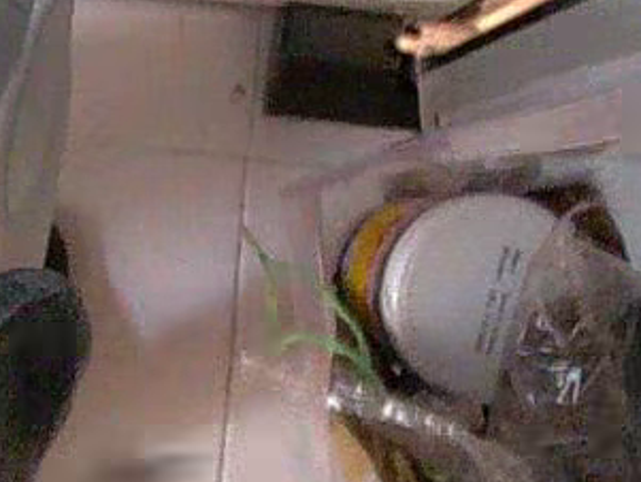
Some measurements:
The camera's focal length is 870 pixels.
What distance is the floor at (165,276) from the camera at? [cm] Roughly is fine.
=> Approx. 63 cm
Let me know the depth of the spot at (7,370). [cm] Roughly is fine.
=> Approx. 8 cm
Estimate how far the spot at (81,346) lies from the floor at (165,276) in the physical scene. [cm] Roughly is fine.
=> Approx. 54 cm
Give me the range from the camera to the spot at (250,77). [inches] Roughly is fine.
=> Approx. 23 in
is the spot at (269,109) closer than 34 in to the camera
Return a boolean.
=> True
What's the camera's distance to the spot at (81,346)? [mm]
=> Approx. 100 mm
